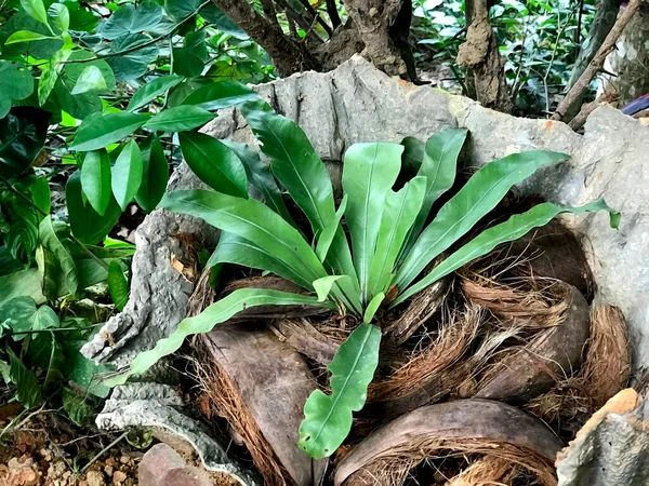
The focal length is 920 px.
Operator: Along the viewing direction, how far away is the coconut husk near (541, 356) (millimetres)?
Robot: Roughly 894mm from the viewpoint.
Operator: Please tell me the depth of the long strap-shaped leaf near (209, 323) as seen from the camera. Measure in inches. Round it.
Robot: Roughly 34in from the viewpoint.
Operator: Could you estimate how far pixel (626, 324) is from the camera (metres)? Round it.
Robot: Roughly 0.92m from the viewpoint.
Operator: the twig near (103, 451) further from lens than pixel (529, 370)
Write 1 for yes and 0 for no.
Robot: 1
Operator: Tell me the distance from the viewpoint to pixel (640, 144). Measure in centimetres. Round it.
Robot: Estimated at 94cm.
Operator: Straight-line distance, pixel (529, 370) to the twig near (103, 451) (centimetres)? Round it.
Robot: Estimated: 54cm.
